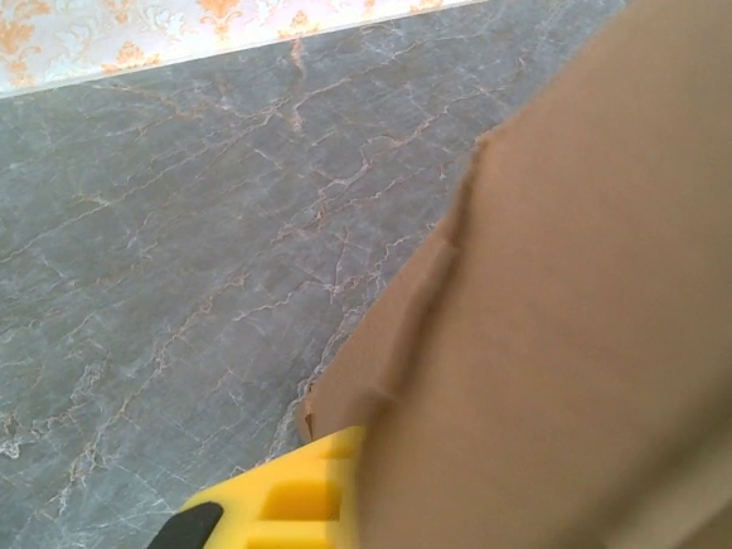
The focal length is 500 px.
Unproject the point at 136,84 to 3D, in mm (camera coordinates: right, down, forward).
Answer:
(-158, -131, 339)

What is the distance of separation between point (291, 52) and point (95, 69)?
0.142 metres

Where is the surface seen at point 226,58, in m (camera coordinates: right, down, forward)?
(-0.105, -0.163, 0.369)

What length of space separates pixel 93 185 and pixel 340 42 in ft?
0.752

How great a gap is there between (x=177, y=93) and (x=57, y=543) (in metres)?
0.273

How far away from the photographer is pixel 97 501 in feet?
0.695

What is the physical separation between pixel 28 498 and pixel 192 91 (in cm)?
26.2

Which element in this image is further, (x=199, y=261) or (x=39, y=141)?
(x=39, y=141)

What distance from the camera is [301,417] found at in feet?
0.808

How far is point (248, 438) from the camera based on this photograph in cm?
23.6

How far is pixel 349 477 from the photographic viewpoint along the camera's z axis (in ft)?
0.235

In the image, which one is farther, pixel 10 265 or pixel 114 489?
pixel 10 265

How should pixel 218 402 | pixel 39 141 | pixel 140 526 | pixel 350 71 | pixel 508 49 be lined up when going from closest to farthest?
pixel 140 526, pixel 218 402, pixel 39 141, pixel 350 71, pixel 508 49

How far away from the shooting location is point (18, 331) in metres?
0.241

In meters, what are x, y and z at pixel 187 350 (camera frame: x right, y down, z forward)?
(-0.091, 0.039, 0.252)

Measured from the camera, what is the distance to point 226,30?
388 millimetres

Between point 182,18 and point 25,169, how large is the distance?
6.30 inches

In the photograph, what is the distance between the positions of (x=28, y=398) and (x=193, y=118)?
0.197m

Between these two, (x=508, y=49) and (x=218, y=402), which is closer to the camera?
(x=218, y=402)

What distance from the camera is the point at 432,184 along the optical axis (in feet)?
1.127

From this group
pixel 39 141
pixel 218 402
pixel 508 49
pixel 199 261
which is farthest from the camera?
pixel 508 49

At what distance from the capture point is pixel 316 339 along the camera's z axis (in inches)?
10.57

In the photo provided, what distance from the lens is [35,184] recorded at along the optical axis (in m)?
0.284
